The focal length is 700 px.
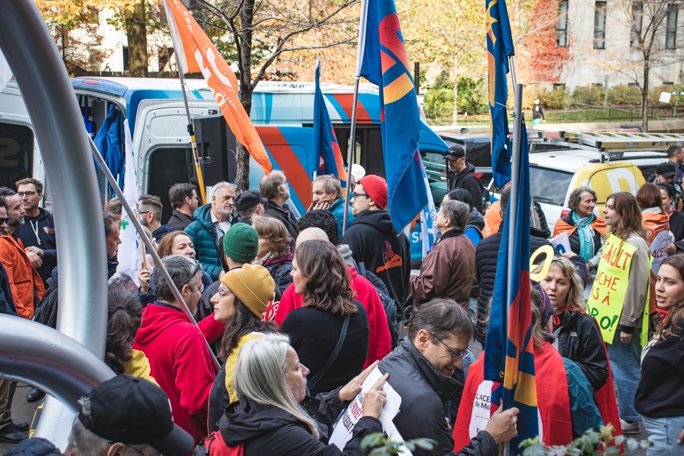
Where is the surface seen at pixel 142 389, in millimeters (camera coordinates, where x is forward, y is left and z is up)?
(2031, 580, -468)

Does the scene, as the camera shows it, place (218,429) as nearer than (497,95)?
Yes

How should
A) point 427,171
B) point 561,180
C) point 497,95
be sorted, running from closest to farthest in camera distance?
point 497,95 < point 561,180 < point 427,171

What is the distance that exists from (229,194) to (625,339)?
3.73m

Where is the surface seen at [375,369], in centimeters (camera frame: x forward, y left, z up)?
(291, -14, -59)

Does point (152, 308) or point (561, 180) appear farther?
point (561, 180)

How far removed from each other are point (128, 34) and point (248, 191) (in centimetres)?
1391

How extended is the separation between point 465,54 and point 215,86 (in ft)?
71.0

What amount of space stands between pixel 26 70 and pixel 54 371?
0.73m

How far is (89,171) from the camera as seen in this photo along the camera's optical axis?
73.5 inches

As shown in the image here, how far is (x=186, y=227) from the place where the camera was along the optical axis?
634 cm

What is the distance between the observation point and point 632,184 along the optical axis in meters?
10.3

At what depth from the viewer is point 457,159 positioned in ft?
35.4

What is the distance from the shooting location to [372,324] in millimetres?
4285

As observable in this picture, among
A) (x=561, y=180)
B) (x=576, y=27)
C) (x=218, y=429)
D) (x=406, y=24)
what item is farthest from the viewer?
(x=576, y=27)

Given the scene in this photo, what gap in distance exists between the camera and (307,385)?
3.53 metres

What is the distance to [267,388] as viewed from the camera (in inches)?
101

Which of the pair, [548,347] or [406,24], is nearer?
[548,347]

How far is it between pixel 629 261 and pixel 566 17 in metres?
33.3

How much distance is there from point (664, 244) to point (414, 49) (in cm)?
1959

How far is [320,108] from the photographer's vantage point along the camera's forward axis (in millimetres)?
8352

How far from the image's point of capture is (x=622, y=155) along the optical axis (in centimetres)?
1106

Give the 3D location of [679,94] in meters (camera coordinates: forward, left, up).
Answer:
(34.62, -16.71, 6.62)
